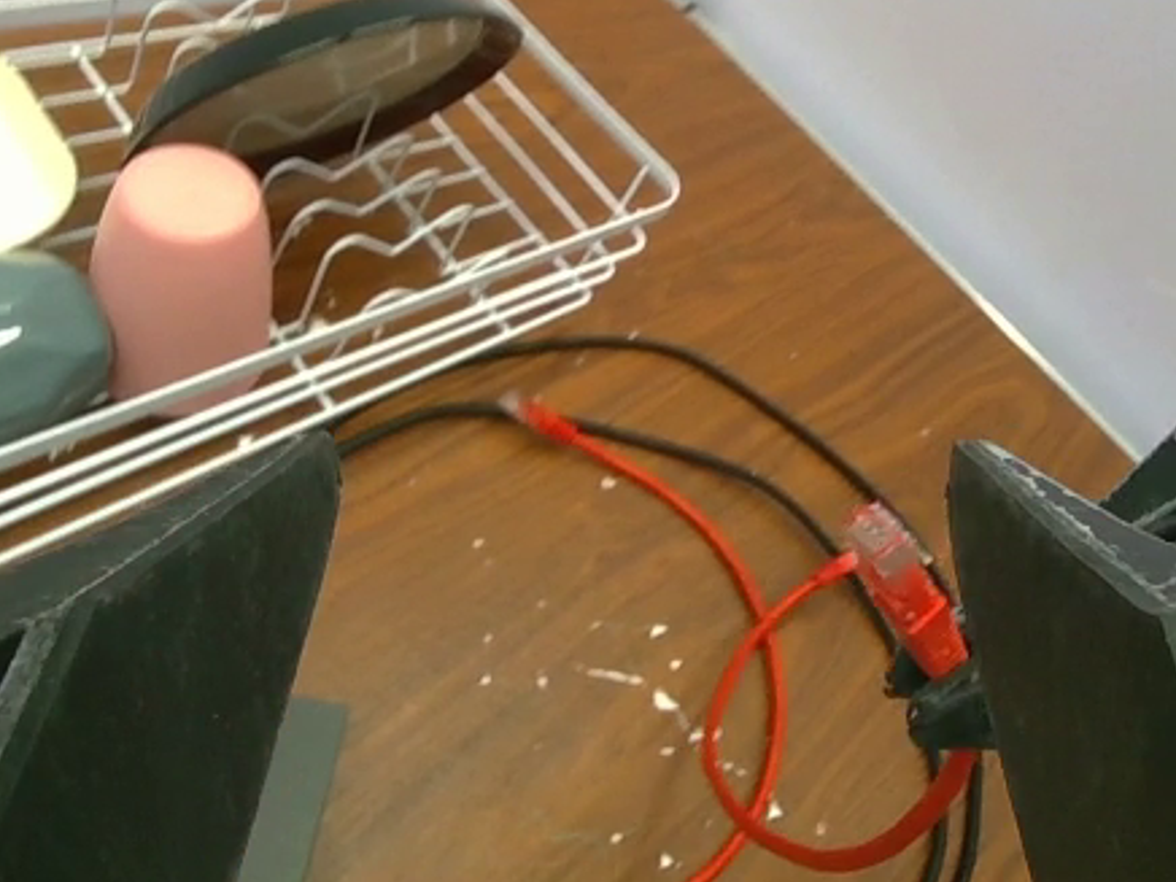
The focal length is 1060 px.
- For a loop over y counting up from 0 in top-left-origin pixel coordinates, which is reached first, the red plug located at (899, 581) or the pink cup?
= the pink cup
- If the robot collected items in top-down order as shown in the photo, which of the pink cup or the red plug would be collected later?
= the red plug
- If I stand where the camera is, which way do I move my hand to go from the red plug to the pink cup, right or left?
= left
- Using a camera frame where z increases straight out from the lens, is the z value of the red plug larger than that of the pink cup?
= no
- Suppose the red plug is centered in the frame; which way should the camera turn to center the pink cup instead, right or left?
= left
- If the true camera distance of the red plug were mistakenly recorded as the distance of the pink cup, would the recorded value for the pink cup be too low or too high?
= too low
